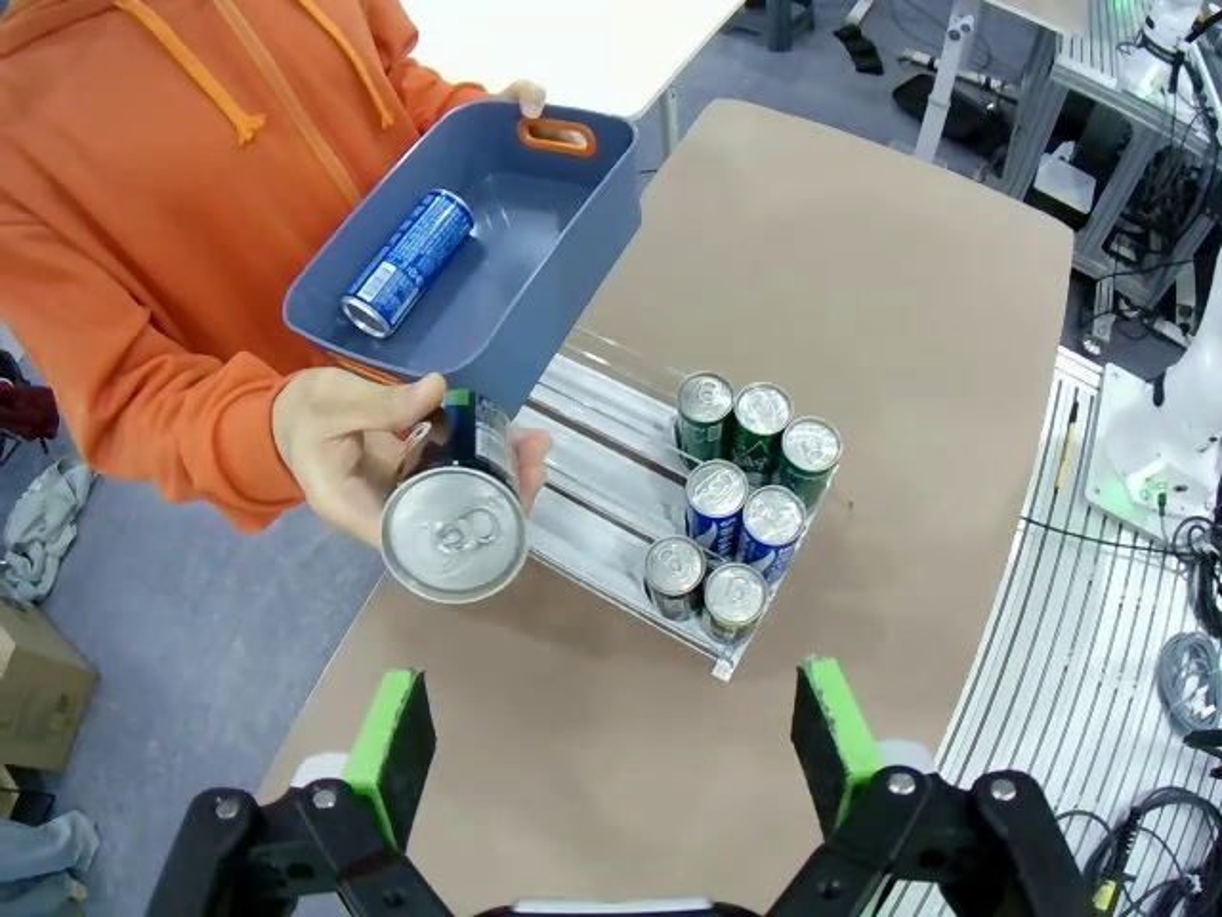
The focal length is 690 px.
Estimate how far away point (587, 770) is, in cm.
61.4
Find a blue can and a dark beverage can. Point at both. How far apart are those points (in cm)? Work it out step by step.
Blue can: at (426, 239), depth ≈ 53.6 cm
Dark beverage can: at (673, 562), depth ≈ 56.2 cm
Difference in the image plane ≈ 33.7 cm
Depth difference = 56.2 − 53.6 = 2.6 cm
Distance = √(difference in the image plane² + depth difference²) = √(33.7² + 2.6²) = 33.8 cm
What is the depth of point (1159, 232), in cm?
155.0
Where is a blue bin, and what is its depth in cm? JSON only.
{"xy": [554, 276], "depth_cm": 47.2}
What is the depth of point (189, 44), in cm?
39.6
